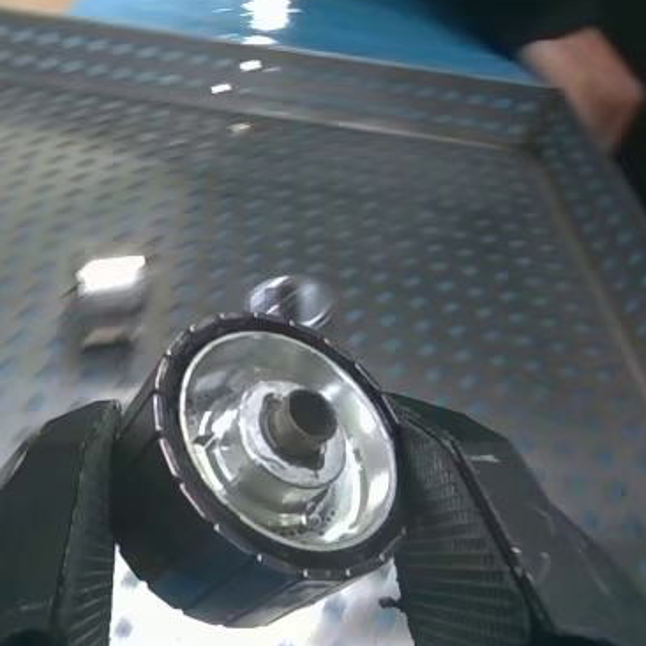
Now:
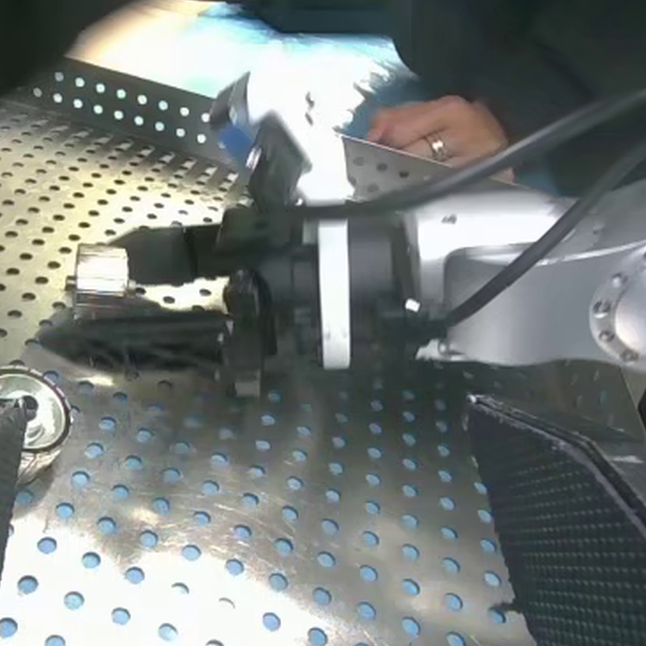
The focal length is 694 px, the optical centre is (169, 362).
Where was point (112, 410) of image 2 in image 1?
hidden
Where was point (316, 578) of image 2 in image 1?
hidden
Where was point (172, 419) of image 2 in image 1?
hidden
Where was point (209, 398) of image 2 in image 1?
hidden
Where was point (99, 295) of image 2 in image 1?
[109, 300]
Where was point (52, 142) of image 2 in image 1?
[4, 107]
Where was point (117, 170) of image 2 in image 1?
[84, 130]
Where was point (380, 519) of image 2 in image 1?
hidden
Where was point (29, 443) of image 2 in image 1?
hidden
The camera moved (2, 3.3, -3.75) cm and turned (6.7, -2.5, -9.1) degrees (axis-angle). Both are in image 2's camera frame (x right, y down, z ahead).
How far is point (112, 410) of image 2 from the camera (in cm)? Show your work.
Same point in image 1: hidden, so can't triangulate
Depth ≈ 27.5 cm
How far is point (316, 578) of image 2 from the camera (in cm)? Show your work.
Same point in image 1: hidden, so can't triangulate
Depth ≈ 23.1 cm
